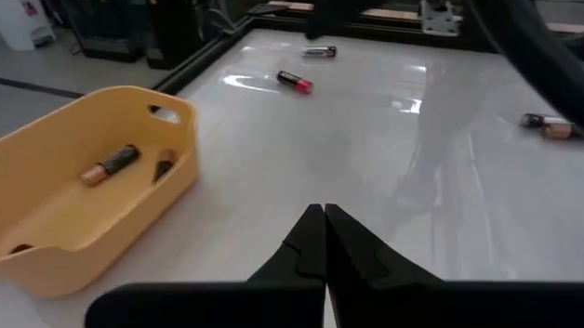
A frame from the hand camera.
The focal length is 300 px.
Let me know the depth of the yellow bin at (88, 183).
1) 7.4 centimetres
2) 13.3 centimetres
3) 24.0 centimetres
3
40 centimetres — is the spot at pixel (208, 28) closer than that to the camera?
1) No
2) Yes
1
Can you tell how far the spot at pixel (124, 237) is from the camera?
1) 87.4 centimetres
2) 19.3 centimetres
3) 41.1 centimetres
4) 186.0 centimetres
2
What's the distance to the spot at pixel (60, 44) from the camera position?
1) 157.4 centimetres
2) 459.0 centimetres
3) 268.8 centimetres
3
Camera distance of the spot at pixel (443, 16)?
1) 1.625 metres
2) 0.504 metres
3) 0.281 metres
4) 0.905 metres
2
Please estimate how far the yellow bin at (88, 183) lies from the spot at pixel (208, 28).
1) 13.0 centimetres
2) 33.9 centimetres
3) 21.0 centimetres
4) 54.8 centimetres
2
